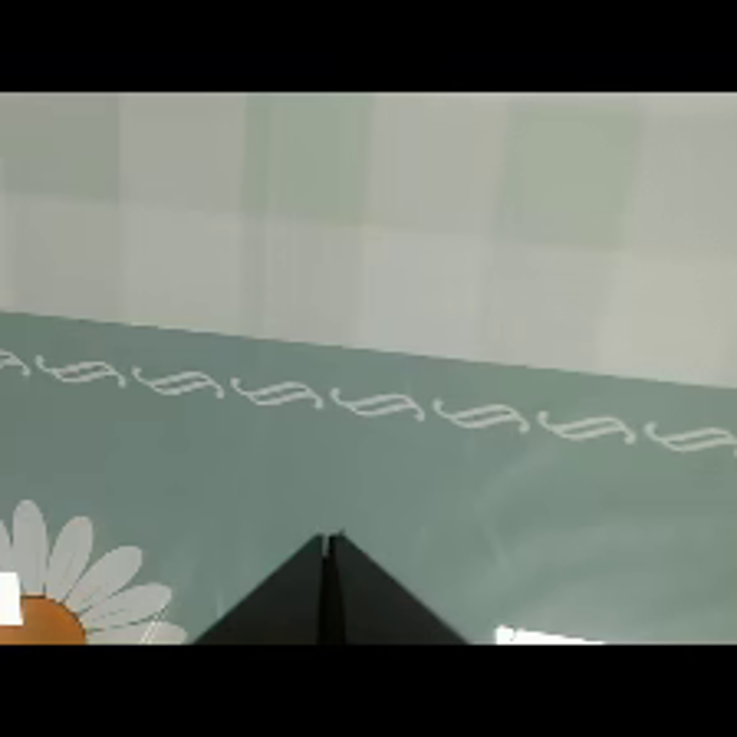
So is the spot at pixel x=646, y=560 further from the camera than 500 mm, would you say? (yes/no)
Answer:
No
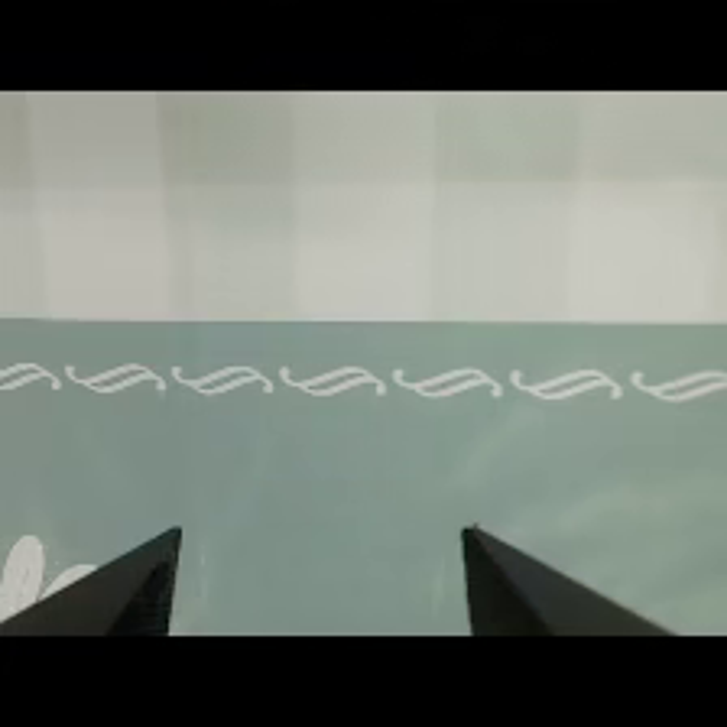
So is the spot at pixel x=628, y=556 further from the camera than 390 mm, would you say? (yes/no)
Answer:
No
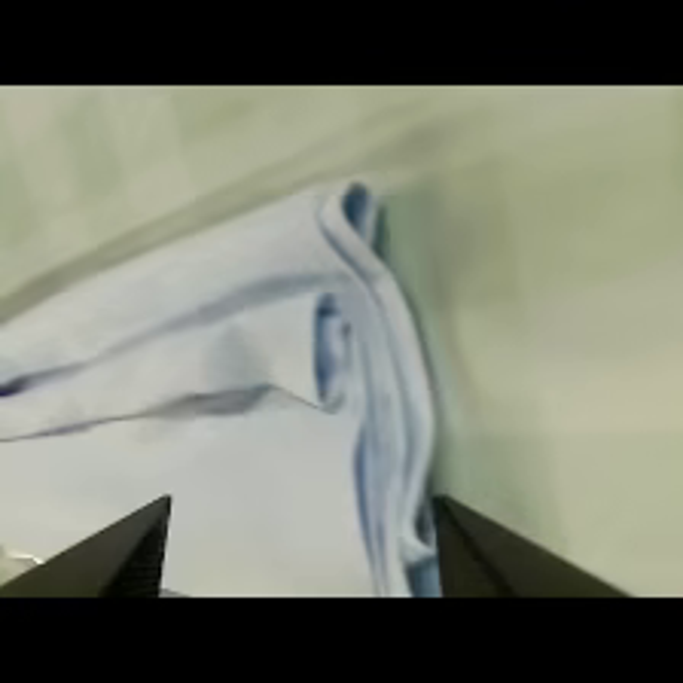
So is the spot at pixel x=590, y=388 further from the camera than 80 mm, would you say? (yes/no)
Answer:
Yes
